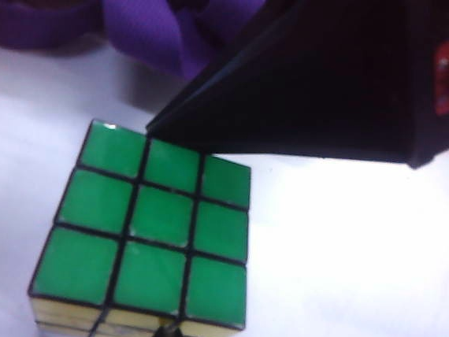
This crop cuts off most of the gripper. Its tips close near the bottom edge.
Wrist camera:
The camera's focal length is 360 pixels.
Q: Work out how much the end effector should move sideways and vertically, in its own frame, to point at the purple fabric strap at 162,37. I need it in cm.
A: 0.9 left and 6.2 up
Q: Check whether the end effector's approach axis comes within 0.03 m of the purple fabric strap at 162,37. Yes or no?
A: No.
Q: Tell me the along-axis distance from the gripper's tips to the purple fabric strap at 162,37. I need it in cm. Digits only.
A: 10.1
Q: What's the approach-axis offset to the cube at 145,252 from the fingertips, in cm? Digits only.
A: 1.1
